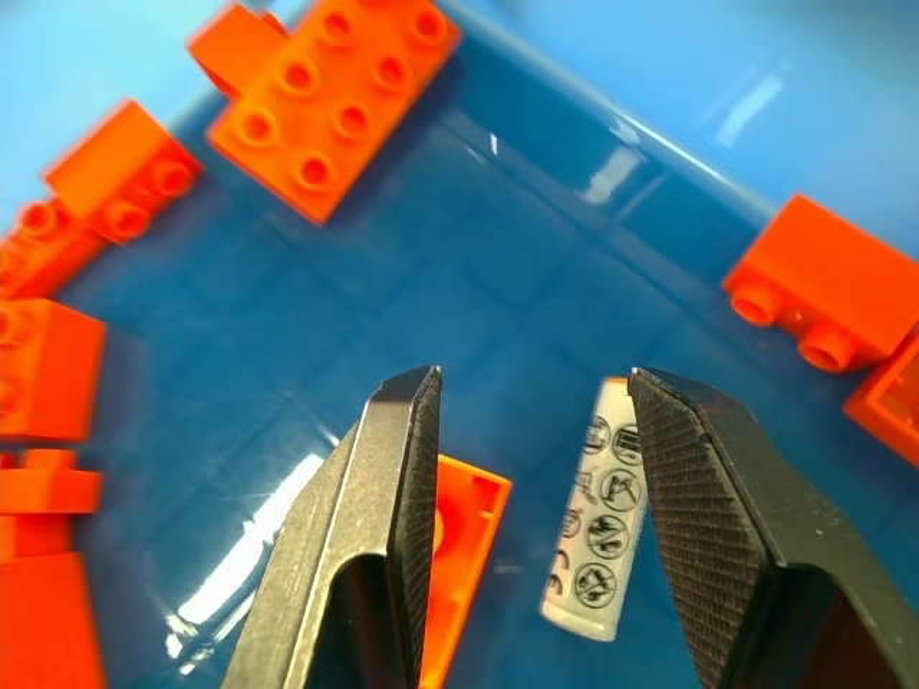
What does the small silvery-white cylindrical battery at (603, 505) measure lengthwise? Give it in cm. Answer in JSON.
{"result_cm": 5}

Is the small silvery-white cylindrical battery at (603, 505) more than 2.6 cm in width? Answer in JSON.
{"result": false}

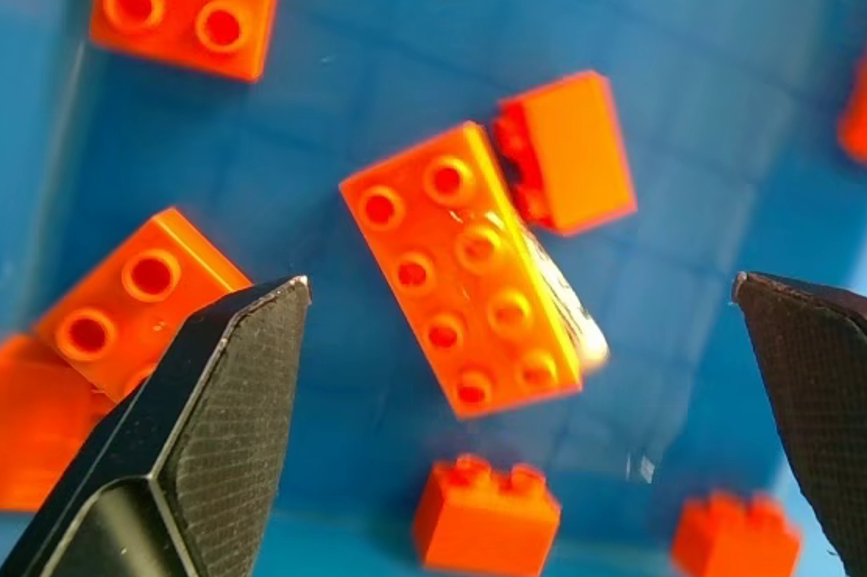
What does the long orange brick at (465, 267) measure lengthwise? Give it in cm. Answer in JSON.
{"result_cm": 6}

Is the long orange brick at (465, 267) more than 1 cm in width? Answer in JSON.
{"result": true}

